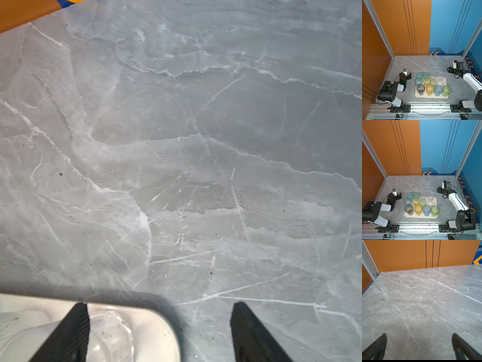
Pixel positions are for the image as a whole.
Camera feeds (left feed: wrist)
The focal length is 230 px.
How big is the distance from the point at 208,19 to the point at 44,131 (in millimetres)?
260

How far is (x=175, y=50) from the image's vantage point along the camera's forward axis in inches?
11.61

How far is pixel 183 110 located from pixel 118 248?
16.4 centimetres

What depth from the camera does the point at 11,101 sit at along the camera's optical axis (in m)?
0.352

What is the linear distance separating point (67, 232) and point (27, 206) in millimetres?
75

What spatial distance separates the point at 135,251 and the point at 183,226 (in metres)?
0.058

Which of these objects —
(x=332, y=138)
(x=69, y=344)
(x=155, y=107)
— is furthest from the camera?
(x=155, y=107)

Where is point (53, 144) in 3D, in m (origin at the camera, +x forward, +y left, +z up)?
(0.311, 0.177, 0.048)

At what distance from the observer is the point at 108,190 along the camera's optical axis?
0.897 ft

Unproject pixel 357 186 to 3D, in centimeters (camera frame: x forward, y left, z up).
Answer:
(21.5, -15.1, -0.4)

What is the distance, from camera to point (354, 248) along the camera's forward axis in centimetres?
20.5

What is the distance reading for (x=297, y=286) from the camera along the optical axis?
208 millimetres

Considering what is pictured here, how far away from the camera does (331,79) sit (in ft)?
0.791

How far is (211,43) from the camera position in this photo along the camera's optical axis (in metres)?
0.284

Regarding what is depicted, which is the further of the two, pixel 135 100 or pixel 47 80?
pixel 47 80

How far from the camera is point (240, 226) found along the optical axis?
0.752 feet

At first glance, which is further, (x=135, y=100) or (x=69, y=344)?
(x=135, y=100)

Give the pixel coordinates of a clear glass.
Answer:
(113, 340)
